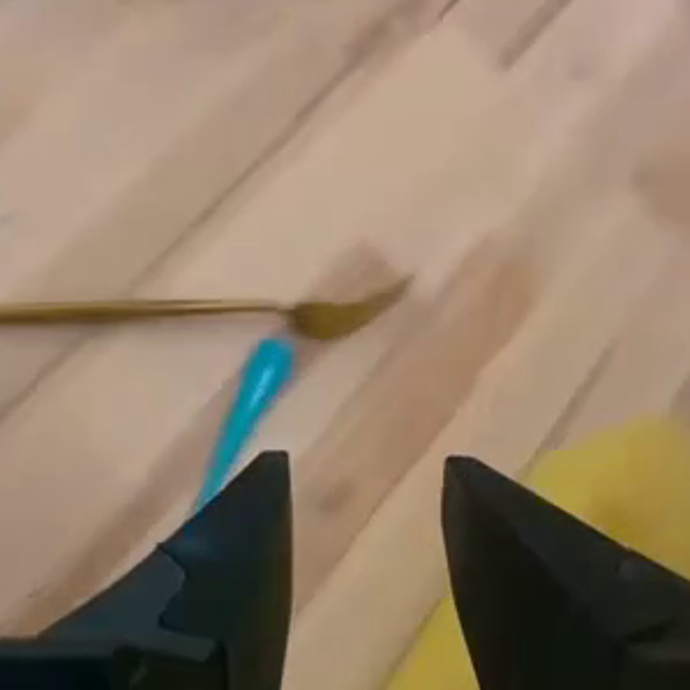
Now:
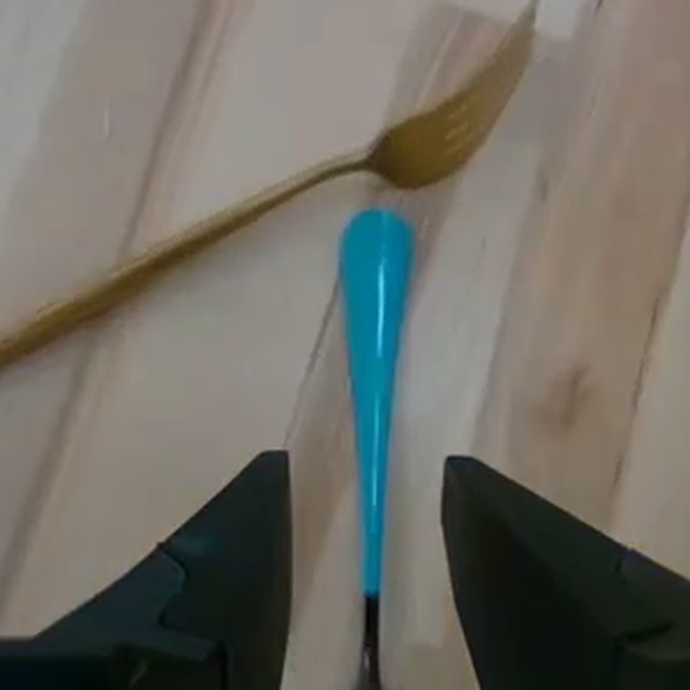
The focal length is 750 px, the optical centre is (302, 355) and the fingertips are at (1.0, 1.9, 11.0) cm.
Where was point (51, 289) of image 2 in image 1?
[76, 294]
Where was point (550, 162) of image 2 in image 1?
[386, 359]
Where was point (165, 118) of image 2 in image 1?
[187, 230]
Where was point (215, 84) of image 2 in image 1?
[224, 225]
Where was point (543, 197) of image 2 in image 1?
[374, 376]
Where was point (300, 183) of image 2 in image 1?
[244, 304]
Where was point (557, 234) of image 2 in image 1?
[372, 400]
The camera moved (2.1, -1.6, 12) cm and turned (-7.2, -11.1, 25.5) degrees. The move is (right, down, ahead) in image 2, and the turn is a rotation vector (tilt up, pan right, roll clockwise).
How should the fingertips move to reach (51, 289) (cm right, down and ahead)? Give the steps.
Match in image 1: (76, 294)
Lens distortion: small
Without the rotation = (76, 294) rotated by (7.2, 11.1, -25.5) degrees = (197, 275)
Shift in x = 197 - 51 = 146 px
Pixels from centre = 197 - 302 = -105 px
Depth = (focal length * move right - pixels from centre * move ahead) / shift = (750 * 2.1 - (-105) * 12) / 146 = (1575 - (-1260)) / 146 = 2835 / 146 = 19.4 cm
Right of the camera = (x - centre x) * depth / focal length = (51 - 302) * 19.4 / 750 = -6.5 cm
Down from the camera = (y - centre y) * depth / focal length = (289 - 355) * 19.4 / 750 = -1.7 cm
Offset = (right, down, depth) - fingertips = (-6.5, -1.7, 19.4) - (1.0, 1.9, 11.0) = (-7.5, -3.6, 8.4) cm
Is that point where the fingertips would close? no
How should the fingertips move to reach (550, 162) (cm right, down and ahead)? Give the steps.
Match in image 1: (386, 359)
Lens distortion: small
Without the rotation = (386, 359) rotated by (7.2, 11.1, -25.5) degrees = (507, 194)
Shift in x = 507 - 550 = -43 px
Pixels from centre = 507 - 302 = 205 px
Depth = (focal length * move right - pixels from centre * move ahead) / shift = (750 * 2.1 - 205 * 12) / (-43) = (1575 - 2460) / (-43) = -885 / (-43) = 20.6 cm
Right of the camera = (x - centre x) * depth / focal length = (550 - 302) * 20.6 / 750 = 6.8 cm
Down from the camera = (y - centre y) * depth / focal length = (162 - 355) * 20.6 / 750 = -5.3 cm
Offset = (right, down, depth) - fingertips = (6.8, -5.3, 20.6) - (1.0, 1.9, 11.0) = (5.8, -7.2, 9.6) cm
Is that point where the fingertips would close? no
